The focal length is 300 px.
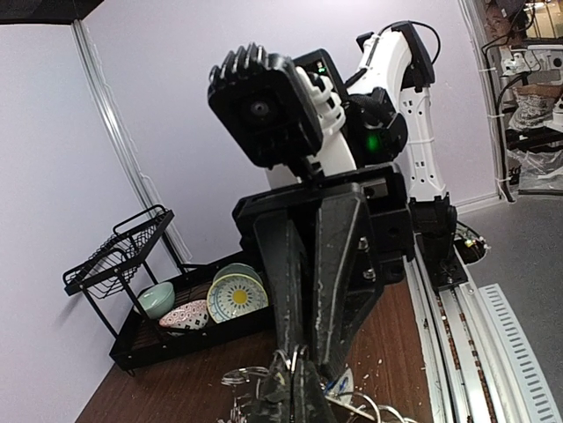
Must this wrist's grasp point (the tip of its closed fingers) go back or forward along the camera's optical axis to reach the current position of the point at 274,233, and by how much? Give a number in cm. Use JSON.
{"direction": "forward", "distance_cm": 5.2}

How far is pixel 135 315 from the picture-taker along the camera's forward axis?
2.227 feet

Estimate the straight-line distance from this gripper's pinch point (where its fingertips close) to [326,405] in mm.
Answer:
29

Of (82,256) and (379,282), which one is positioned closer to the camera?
(379,282)

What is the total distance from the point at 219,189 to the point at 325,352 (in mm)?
778

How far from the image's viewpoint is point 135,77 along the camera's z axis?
720 millimetres

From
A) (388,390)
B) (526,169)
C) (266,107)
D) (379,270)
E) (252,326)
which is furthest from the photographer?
(526,169)

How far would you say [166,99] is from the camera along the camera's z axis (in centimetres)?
73.8

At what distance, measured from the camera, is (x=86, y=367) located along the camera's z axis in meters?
0.53

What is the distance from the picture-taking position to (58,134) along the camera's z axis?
603 mm

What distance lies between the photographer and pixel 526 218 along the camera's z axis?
528 mm

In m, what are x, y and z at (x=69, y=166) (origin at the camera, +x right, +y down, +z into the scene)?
(-0.586, -0.141, 0.630)

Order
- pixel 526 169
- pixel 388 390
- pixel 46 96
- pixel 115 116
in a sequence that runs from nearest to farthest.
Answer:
pixel 388 390 → pixel 46 96 → pixel 526 169 → pixel 115 116

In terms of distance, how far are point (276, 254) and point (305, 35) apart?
0.66m

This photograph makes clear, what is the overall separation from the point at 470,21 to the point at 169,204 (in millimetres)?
986

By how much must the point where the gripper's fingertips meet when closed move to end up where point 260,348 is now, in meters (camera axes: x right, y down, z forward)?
(-0.056, 0.188, 0.425)

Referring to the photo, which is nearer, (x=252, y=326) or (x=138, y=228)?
(x=252, y=326)

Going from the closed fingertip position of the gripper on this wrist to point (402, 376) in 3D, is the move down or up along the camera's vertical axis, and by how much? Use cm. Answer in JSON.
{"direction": "down", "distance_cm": 17.2}

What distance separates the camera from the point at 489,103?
569mm

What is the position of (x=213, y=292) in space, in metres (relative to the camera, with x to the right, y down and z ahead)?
(-0.155, 0.145, 0.572)

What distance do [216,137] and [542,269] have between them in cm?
81.4

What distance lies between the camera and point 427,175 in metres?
0.46

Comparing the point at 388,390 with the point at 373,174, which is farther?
the point at 388,390

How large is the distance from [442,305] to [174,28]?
0.90m

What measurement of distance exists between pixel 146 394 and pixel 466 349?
0.59 m

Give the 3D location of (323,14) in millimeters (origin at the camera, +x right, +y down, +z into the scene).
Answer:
(78, -481, 579)

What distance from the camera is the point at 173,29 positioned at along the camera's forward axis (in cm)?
64.4
